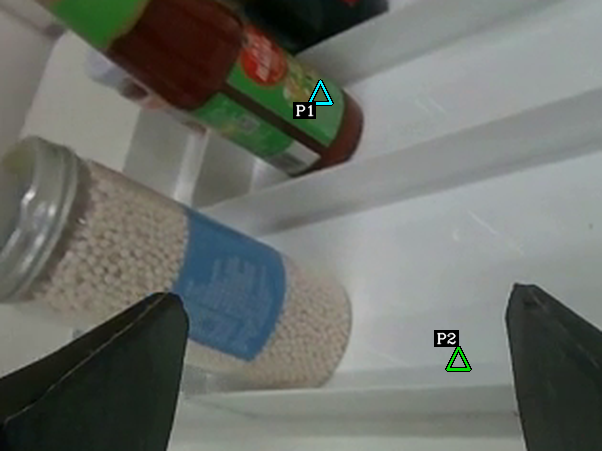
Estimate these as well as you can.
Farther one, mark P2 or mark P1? mark P1
